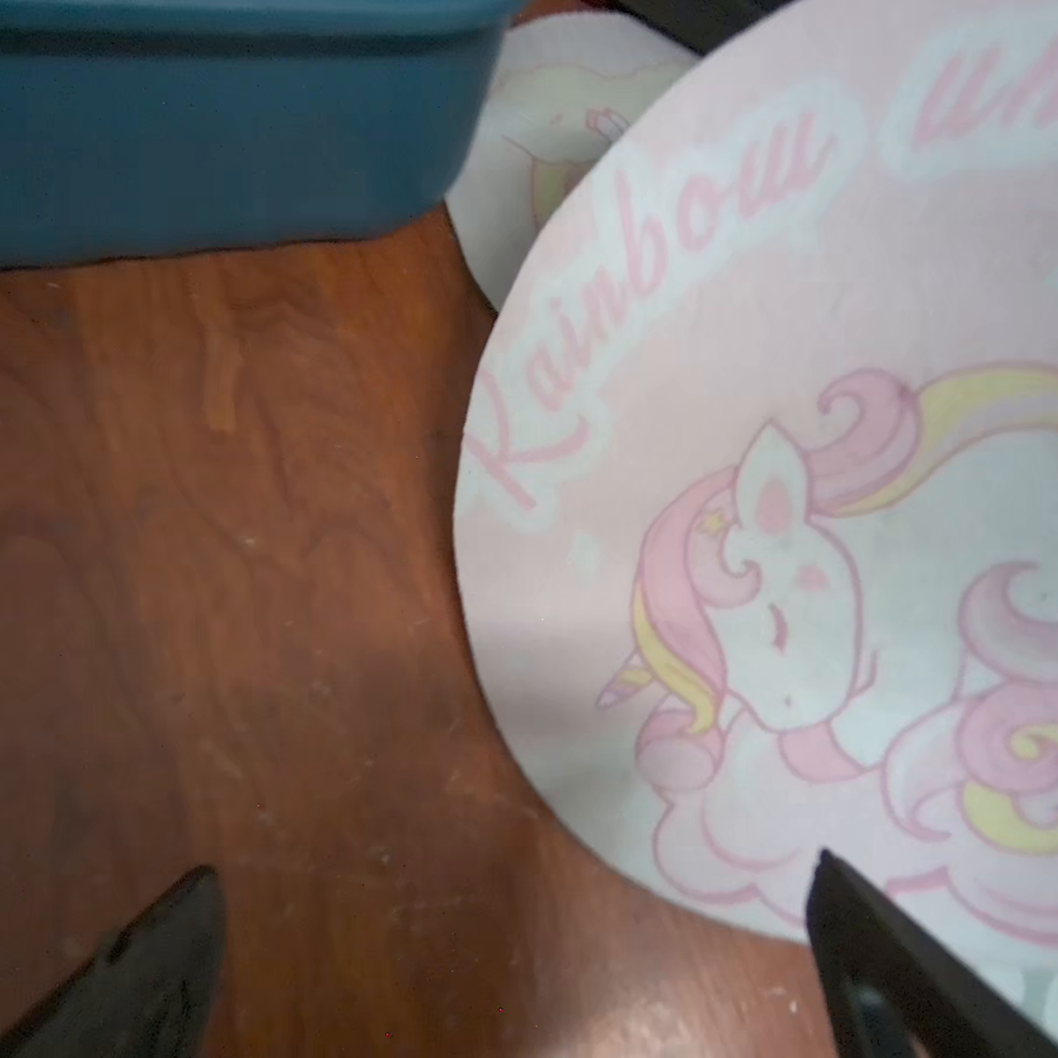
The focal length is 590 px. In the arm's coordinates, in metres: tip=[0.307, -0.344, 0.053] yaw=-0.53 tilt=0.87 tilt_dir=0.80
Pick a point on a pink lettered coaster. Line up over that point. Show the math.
Pink lettered coaster: at (966, 266)
Going straight down, the gripper lands at: (476, 855)
Gap right in the picture ≈ 0.091 m
Gap up in the picture ≈ 0.111 m
Picture right, in the arm's axes = (cos(yaw), sin(yaw)) = (cos(-0.53), sin(-0.53)) = (0.863, -0.506)
Picture up, in the arm's axes = (-sin(yaw), cos(yaw)) = (0.506, 0.863)
Move = gap right * picture right + gap up * picture up = 0.091 * (0.863, -0.506) + 0.111 * (0.506, 0.863) = (0.135, 0.050) m
Goal = tip + move = (0.307, -0.344) + (0.135, 0.050) = (0.442, -0.294) m
Distance to move = sqrt(0.135^2 + 0.050^2) = 0.144 m
Already lined up (within 0.02 m)? 0.144 >= 0.02, so no
